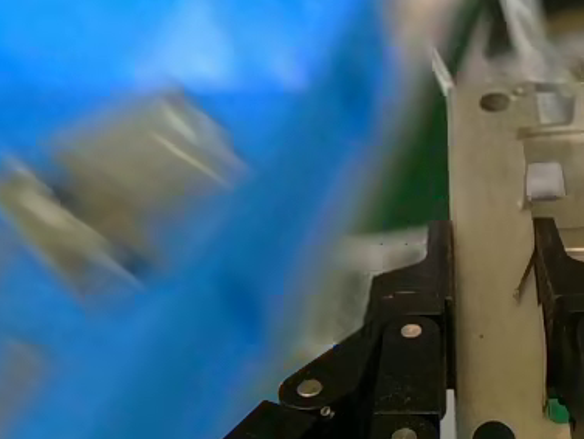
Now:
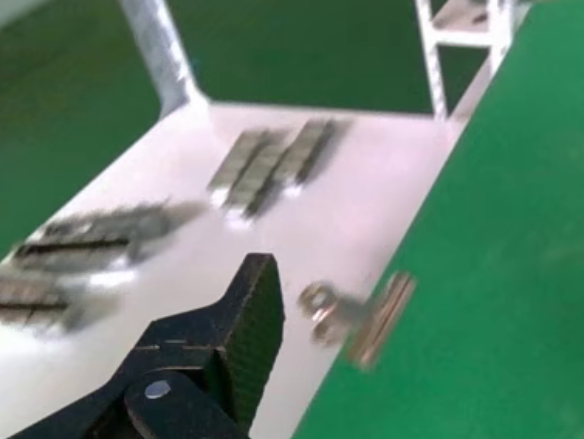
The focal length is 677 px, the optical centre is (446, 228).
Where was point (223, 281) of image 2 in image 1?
hidden
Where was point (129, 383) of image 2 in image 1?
on the gripper
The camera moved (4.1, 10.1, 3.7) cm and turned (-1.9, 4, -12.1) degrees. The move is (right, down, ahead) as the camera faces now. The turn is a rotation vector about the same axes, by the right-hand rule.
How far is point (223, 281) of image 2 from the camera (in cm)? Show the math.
Match in image 1: hidden, so can't triangulate
Depth ≈ 64.3 cm
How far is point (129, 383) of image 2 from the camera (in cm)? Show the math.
Match in image 1: it moves with the camera, so can't triangulate
Depth ≈ 11.0 cm
